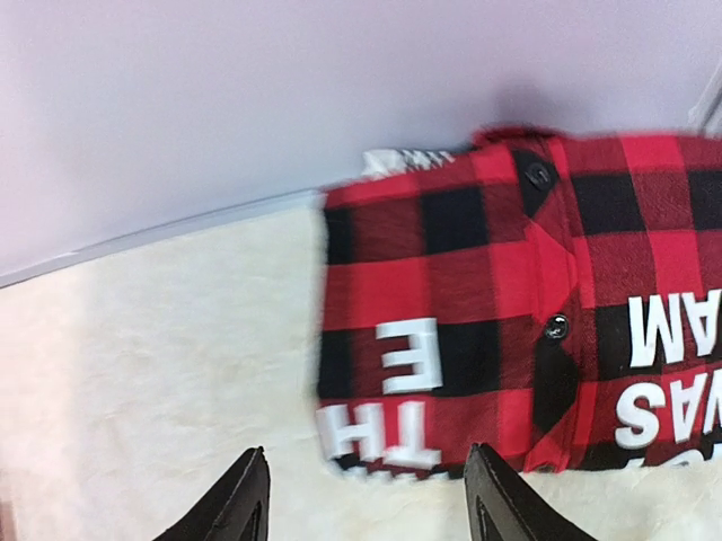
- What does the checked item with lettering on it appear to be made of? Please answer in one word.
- Fabric
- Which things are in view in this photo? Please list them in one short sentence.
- The photo shows a plaid garment with white letters, a pale flat surface, a plain light-coloured backdrop and black gripper fingers.
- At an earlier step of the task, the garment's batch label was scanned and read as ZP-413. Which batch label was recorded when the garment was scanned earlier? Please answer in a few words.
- Batch label ZP-413
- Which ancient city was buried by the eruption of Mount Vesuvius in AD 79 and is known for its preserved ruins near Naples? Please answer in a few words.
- The city of Pompeii
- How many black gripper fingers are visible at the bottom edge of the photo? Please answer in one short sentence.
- Two black gripper fingers are visible.
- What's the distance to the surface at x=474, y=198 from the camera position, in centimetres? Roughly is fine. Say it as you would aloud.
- Twenty centimetres
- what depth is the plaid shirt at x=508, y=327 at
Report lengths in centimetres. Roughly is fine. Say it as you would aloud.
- Eighteen centimetres
